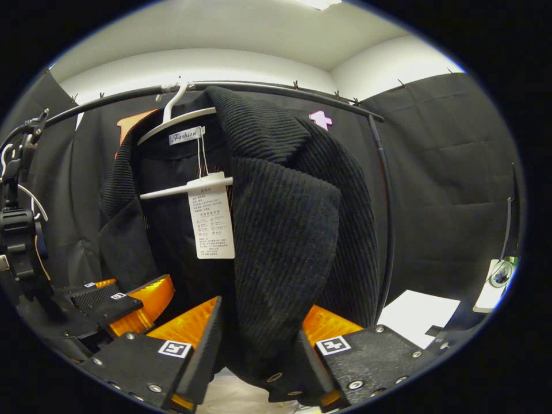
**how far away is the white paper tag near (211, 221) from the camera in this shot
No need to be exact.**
19 cm.

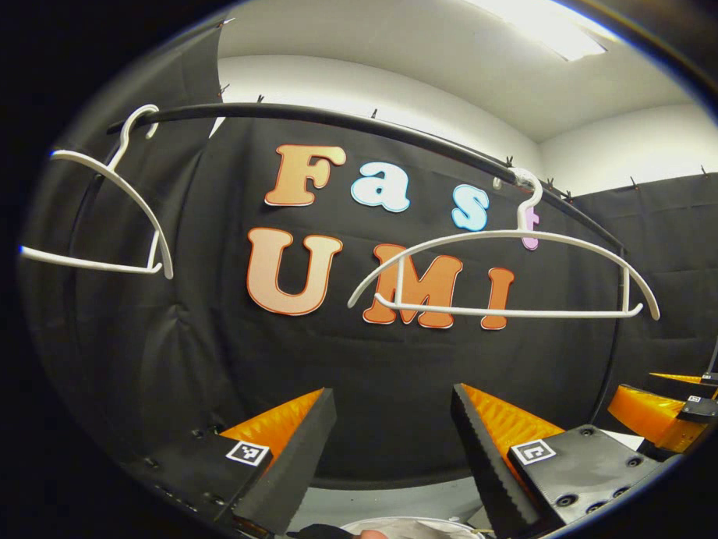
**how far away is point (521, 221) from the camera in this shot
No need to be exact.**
24 cm.

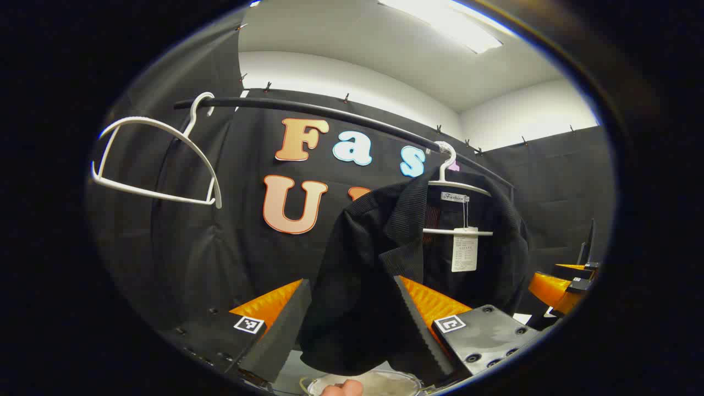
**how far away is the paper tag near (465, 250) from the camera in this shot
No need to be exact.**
27 cm.

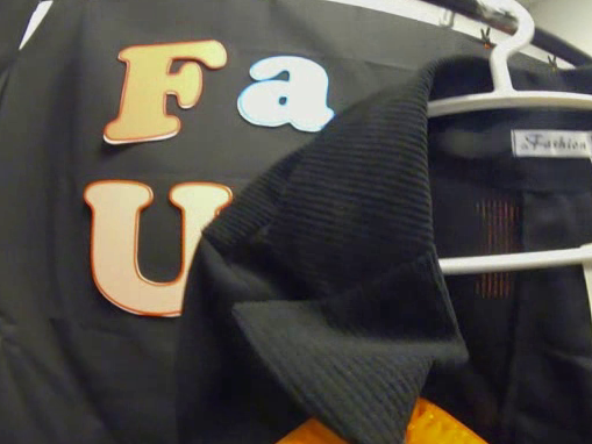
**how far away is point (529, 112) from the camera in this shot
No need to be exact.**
17 cm.

